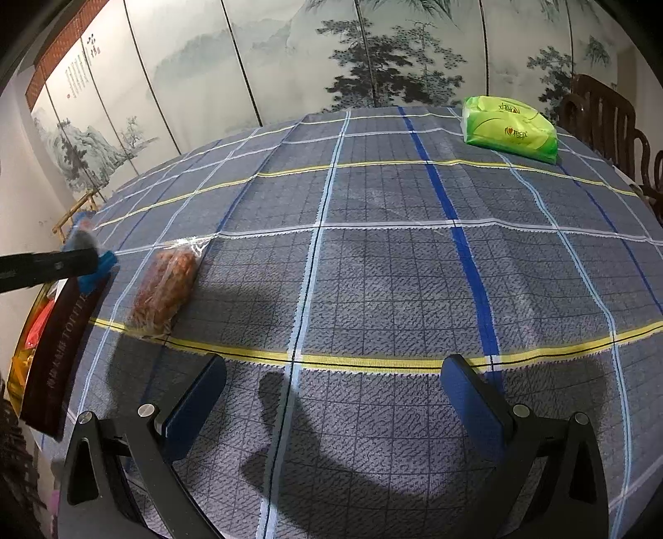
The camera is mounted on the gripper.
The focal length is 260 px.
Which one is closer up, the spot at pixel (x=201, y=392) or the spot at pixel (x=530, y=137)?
spot at pixel (x=201, y=392)
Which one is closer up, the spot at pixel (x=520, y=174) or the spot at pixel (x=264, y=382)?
spot at pixel (x=264, y=382)
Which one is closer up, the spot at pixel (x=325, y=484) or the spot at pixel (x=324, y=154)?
spot at pixel (x=325, y=484)
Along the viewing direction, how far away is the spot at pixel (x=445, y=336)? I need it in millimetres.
123
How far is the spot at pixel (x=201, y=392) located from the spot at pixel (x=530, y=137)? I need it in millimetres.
390
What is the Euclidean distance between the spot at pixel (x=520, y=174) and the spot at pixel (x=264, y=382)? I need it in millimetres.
309
